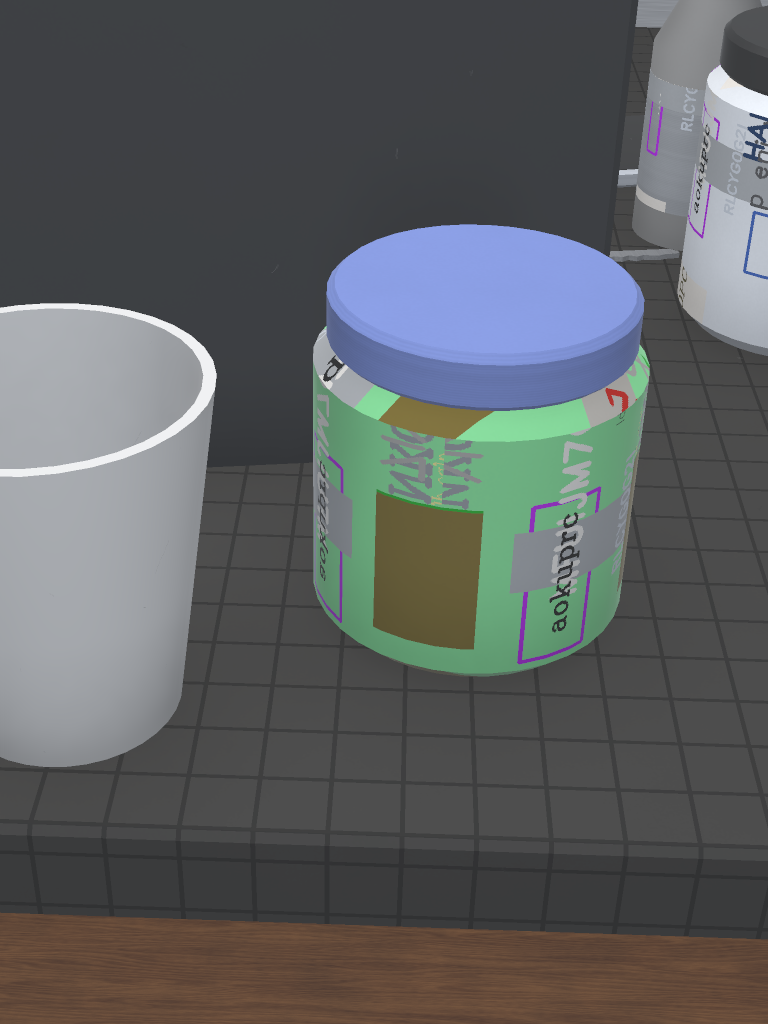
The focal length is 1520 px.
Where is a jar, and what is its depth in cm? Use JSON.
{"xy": [476, 446], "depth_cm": 35.2}
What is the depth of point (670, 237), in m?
0.63
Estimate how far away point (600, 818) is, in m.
0.35
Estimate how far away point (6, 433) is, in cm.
38.0
